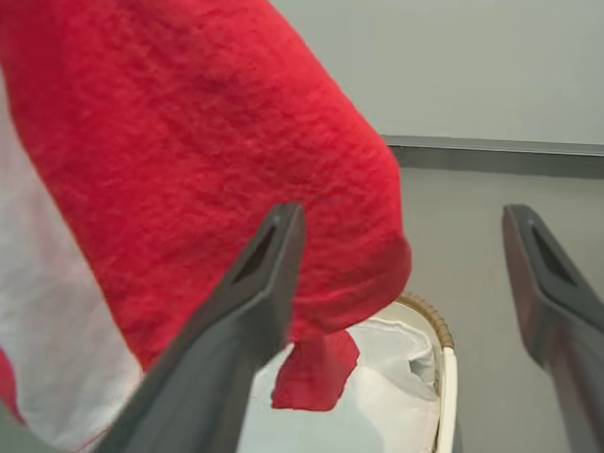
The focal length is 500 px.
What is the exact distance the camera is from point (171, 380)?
0.237ft

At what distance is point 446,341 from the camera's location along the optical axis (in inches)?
15.91

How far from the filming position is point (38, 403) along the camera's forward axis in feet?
0.484

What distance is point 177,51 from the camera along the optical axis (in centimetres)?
13.4

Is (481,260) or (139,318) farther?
(481,260)

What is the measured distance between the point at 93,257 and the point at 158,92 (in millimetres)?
50

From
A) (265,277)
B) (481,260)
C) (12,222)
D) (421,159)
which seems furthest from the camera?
(421,159)

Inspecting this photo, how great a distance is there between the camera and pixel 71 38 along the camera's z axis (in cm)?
13.5

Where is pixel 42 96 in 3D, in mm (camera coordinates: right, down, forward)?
(-65, -33, 134)

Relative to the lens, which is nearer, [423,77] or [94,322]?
[94,322]

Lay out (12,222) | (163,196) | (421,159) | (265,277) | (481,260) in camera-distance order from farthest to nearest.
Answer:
(421,159), (481,260), (163,196), (12,222), (265,277)

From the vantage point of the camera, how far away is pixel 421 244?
67.2 centimetres

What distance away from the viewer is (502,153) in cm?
76.4

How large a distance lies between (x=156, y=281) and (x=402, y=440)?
14.06 inches

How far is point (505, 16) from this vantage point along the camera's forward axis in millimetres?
550

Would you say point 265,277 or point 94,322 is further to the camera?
point 94,322

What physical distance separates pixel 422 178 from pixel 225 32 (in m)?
0.672

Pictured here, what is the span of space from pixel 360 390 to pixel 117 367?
36.5cm

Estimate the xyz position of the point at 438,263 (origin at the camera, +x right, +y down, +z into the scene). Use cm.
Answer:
(18.1, 5.1, 64.5)

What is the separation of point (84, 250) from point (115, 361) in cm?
3.4

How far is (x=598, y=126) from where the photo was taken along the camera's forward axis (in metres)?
0.604

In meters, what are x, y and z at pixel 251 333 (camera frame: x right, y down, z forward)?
(-0.008, 0.017, 0.085)

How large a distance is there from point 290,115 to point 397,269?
61 millimetres
